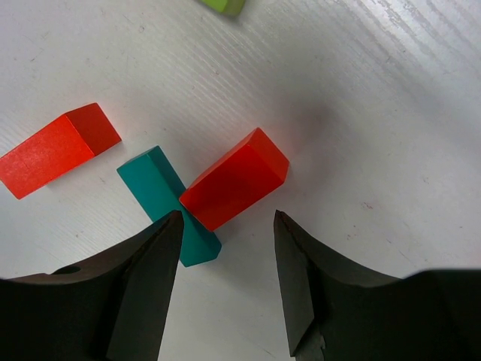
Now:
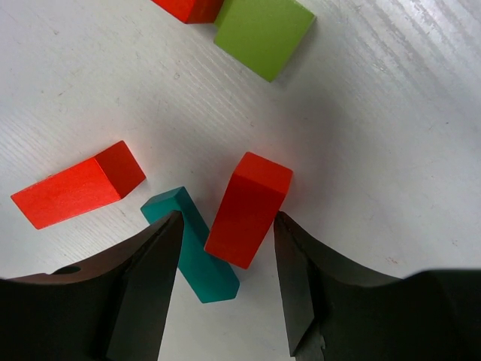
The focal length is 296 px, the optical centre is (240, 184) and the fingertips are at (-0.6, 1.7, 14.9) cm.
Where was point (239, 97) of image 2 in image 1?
[202, 45]
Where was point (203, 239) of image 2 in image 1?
[177, 192]
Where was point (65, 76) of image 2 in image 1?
[35, 40]
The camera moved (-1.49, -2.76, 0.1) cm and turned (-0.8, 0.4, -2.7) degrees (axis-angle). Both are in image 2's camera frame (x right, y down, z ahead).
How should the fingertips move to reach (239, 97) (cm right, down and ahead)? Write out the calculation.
Match in image 1: (202, 45)
Lens distortion: small
Corrected for the turn = (202, 45) rotated by (0.8, -0.4, 2.7) degrees = (206, 38)
Shift in y = 38 - 97 = -59 px
Pixels from centre = 38 - 184 = -146 px
Depth = (focal length * move down - pixels from centre * move ahead) / shift = (296 * (-2.76) - (-146) * 0.1) / (-59) = (-816.96 - (-14.6)) / (-59) = -802.36 / (-59) = 13.6 cm
Right of the camera = (x - centre x) * depth / focal length = (239 - 240) * 13.6 / 296 = 0.0 cm
Down from the camera = (y - centre y) * depth / focal length = (97 - 184) * 13.6 / 296 = -4.0 cm
Offset = (right, down, depth) - fingertips = (0.0, -4.0, 13.6) - (-0.6, 1.7, 14.9) = (0.6, -5.7, -1.3) cm
Between the fingers? no
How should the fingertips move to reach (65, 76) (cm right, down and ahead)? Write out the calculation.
Match in image 1: (35, 40)
Lens distortion: small
Corrected for the turn = (35, 40) rotated by (0.8, -0.4, 2.7) degrees = (38, 24)
Shift in y = 24 - 76 = -52 px
Pixels from centre = 24 - 184 = -160 px
Depth = (focal length * move down - pixels from centre * move ahead) / shift = (296 * (-2.76) - (-160) * 0.1) / (-52) = (-816.96 - (-16)) / (-52) = -800.96 / (-52) = 15.4 cm
Right of the camera: about -9.3 cm
Down from the camera: about -5.7 cm
Offset = (right, down, depth) - fingertips = (-9.3, -5.7, 15.4) - (-0.6, 1.7, 14.9) = (-8.7, -7.4, 0.5) cm
Between the fingers? no
